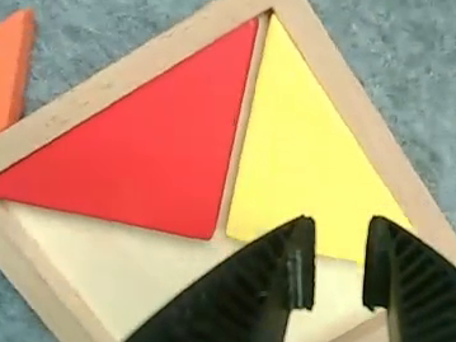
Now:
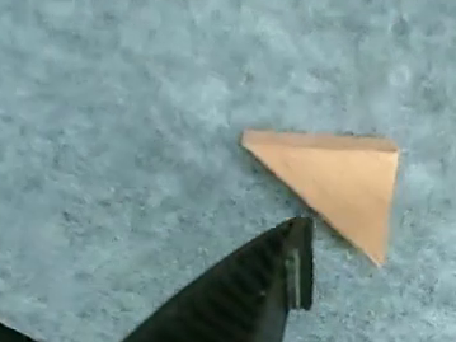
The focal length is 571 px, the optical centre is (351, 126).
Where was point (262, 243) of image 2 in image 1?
on the gripper
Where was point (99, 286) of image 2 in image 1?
out of view
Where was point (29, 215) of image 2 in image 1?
out of view
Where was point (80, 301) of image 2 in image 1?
out of view
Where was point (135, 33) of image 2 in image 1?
out of view
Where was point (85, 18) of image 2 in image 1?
out of view
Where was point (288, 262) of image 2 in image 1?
on the gripper
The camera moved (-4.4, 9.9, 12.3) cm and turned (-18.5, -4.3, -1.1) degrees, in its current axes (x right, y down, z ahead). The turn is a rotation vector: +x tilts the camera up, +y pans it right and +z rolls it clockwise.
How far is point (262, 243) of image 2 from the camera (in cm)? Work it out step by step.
Same point in image 1: it moves with the camera, so can't triangulate
Estimated depth ≈ 11.2 cm
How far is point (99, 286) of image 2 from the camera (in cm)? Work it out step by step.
Same point in image 1: out of view, so can't triangulate
Estimated depth ≈ 16.1 cm
